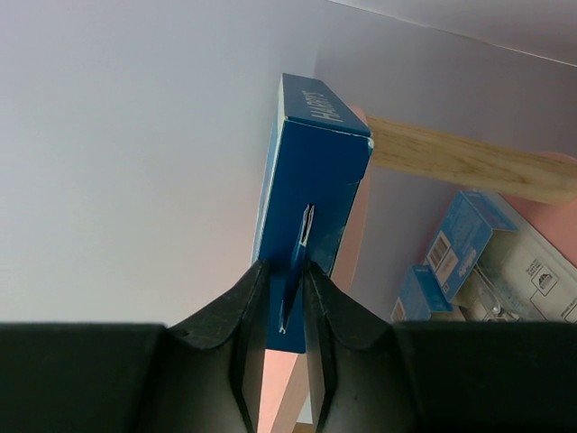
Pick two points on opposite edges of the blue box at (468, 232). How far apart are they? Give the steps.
True span ≈ 8.3 cm
Opposite edges: (432, 269), (495, 206)
Span in pixels = √((495 - 432)² + (269 - 206)²) = 89 px
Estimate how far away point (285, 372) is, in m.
0.235
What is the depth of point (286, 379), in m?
0.233
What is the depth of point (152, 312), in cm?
43.6
